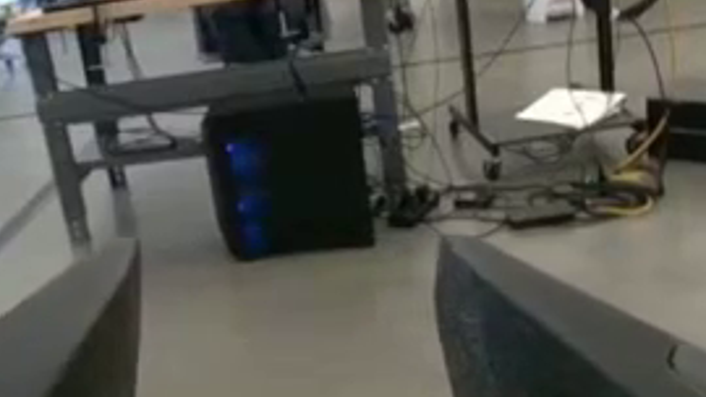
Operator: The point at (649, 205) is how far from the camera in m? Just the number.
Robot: 2.70
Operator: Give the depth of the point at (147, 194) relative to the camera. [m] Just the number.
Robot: 3.25
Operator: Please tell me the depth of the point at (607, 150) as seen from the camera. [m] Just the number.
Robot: 3.14
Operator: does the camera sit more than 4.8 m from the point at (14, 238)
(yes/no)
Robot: No
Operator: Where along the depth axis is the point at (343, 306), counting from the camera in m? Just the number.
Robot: 2.27
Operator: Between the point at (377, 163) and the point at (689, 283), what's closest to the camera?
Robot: point at (689, 283)
